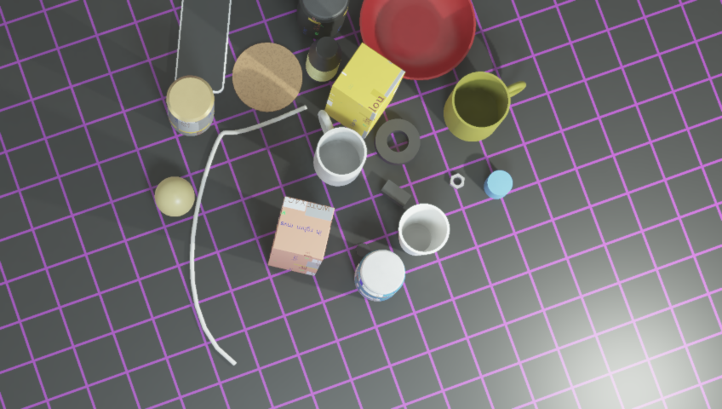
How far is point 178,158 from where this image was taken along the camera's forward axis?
9.515ft

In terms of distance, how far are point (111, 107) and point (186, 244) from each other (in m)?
0.226

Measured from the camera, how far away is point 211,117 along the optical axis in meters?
2.855

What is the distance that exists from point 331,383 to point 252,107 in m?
0.414

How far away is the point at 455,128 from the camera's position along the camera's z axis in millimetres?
2891

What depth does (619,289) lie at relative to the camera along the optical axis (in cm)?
292.3

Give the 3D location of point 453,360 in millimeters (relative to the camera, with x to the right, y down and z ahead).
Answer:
(133, 223, 2891)

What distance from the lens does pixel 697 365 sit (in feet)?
9.569

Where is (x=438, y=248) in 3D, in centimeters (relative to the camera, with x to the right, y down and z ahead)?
(10.8, 6.1, 279.8)

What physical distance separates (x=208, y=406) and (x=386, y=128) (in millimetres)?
474

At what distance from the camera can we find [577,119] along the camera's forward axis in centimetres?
295.2

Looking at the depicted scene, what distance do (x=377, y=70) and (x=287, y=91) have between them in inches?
9.05

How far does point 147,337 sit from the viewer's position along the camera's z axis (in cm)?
286.2

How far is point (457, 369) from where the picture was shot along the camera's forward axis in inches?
113.77

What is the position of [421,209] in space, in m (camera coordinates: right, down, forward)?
(0.084, 0.007, 2.822)

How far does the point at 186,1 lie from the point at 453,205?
1.598ft

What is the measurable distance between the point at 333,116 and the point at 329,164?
7.0 cm

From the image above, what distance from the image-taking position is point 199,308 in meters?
2.870
